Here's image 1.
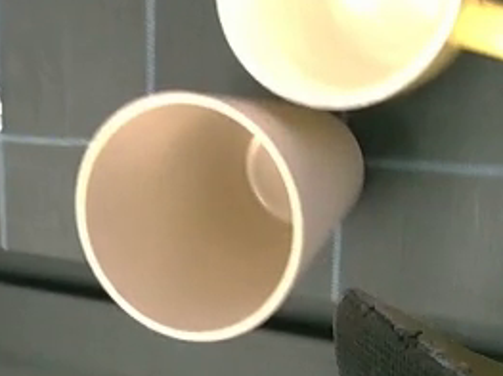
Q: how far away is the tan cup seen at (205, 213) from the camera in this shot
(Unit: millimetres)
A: around 336 millimeters
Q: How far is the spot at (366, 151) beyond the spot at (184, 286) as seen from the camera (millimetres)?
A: around 73 millimeters
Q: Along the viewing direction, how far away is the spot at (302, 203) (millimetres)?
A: around 246 millimeters
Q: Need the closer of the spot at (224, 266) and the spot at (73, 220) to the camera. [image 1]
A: the spot at (224, 266)
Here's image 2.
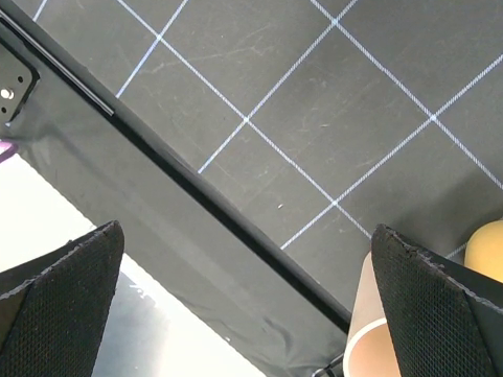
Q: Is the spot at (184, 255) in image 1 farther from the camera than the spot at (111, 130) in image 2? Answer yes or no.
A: no
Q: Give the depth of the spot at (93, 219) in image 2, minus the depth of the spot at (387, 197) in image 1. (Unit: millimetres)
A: 71 millimeters
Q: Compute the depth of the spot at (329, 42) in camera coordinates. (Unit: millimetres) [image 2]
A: around 324 millimeters
